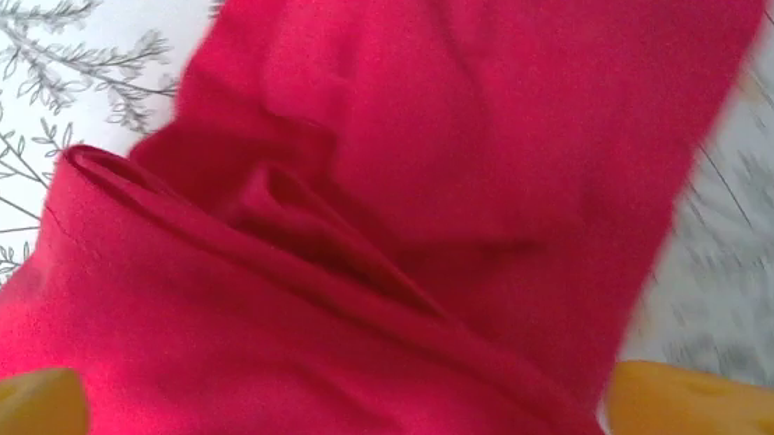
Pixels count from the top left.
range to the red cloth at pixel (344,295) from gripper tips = 3.5 cm.
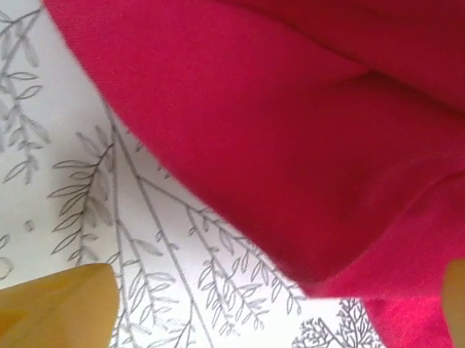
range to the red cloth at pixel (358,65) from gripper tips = 5.6 cm.
